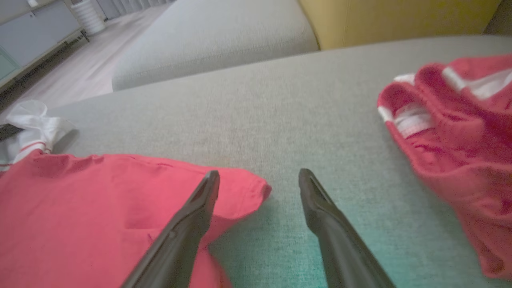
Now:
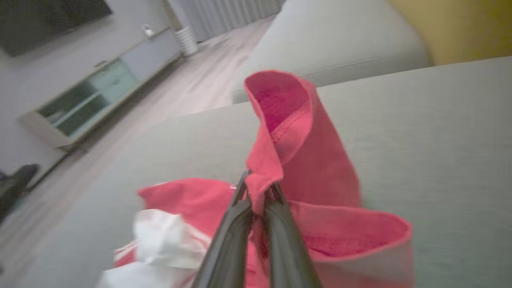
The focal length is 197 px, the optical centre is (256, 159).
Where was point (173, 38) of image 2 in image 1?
[69, 13]
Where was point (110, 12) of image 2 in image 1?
out of view
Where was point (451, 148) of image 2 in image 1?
[291, 148]
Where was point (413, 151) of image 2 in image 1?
[252, 154]
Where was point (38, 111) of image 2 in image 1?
out of view
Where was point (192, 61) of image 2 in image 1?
[96, 41]
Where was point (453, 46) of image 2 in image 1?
[335, 33]
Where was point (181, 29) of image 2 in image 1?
[80, 1]
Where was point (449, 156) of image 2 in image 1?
[287, 159]
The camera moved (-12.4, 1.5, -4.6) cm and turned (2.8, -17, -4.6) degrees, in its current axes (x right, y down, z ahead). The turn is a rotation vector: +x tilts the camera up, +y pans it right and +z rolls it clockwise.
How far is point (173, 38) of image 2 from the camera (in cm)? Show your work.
Match in image 1: (69, 13)
Lens distortion: too large to triangulate
Depth by eye ≈ 275.1 cm
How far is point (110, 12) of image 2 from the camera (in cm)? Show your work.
Match in image 1: out of view, so can't triangulate
Depth by eye ≈ 223.5 cm
